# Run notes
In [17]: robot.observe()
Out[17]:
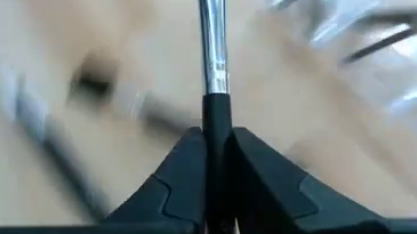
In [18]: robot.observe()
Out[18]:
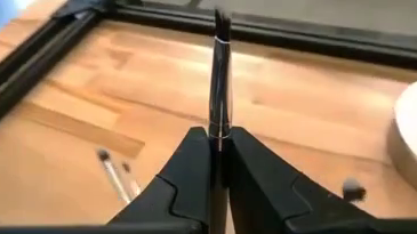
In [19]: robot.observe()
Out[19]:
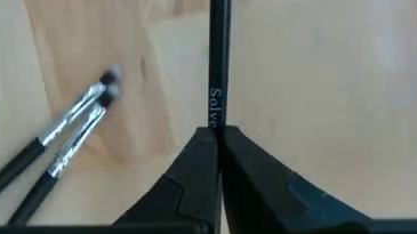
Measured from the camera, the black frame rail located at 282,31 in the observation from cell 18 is 0.46 m away.
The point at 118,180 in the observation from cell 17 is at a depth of 0.20 m.
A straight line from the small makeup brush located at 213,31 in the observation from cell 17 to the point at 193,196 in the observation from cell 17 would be 0.05 m long.
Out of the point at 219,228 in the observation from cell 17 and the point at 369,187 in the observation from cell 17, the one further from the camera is the point at 369,187 in the observation from cell 17.
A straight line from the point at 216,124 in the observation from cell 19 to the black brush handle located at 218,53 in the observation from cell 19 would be 0.02 m long.
